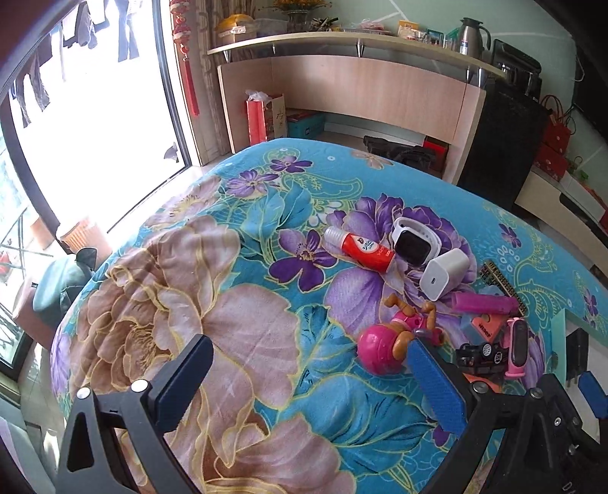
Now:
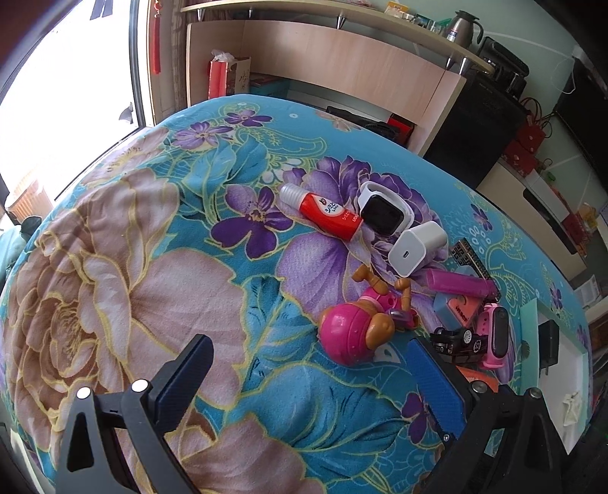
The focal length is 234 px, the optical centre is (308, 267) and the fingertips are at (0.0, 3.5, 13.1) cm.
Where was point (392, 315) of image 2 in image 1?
[416, 333]
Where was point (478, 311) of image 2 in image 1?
[503, 326]
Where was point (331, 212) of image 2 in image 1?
[368, 249]
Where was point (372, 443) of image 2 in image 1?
[399, 443]
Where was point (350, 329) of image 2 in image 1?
[380, 344]
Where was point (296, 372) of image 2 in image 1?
[339, 381]
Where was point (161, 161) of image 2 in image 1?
[219, 209]
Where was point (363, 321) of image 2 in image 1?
[391, 337]
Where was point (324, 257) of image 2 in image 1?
[363, 288]
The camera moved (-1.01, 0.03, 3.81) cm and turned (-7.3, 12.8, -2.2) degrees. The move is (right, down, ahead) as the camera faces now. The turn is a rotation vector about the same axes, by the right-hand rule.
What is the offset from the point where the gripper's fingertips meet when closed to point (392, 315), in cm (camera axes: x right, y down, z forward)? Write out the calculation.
Same point in image 1: (416, 333)
Lens distortion: too large to triangulate
Depth by eye ≈ 13.7 cm
Right of the camera ≈ 5.2 cm
Down from the camera ≈ 3.0 cm
Offset = (right, down, depth) - fingertips = (5.2, 3.0, 13.7) - (0.0, 3.5, 13.1) = (5.2, -0.5, 0.6) cm
Between the fingers? no
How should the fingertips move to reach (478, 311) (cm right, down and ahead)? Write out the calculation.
Same point in image 1: (503, 326)
Lens distortion: too large to triangulate
Depth by eye ≈ 18.1 cm
Right of the camera ≈ 16.5 cm
Down from the camera ≈ 4.2 cm
Offset = (right, down, depth) - fingertips = (16.5, 4.2, 18.1) - (0.0, 3.5, 13.1) = (16.5, 0.7, 5.0) cm
Between the fingers? no
